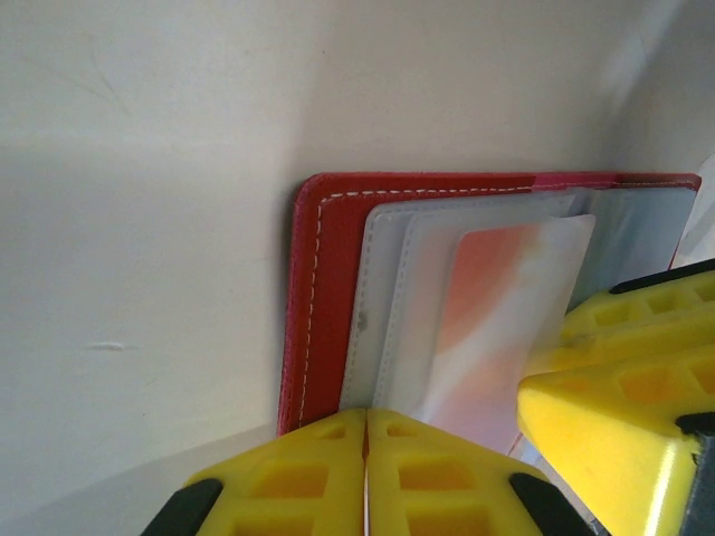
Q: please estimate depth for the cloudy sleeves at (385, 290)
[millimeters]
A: I'd say 83 millimeters.
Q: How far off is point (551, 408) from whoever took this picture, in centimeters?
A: Around 9.8 centimeters.
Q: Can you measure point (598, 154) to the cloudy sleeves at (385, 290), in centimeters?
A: It's about 7.7 centimeters.
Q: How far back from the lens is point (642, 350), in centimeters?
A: I'd estimate 10.7 centimeters.
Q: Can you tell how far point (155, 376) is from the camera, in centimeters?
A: 6.8 centimeters.
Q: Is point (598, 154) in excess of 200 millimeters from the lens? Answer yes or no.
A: no
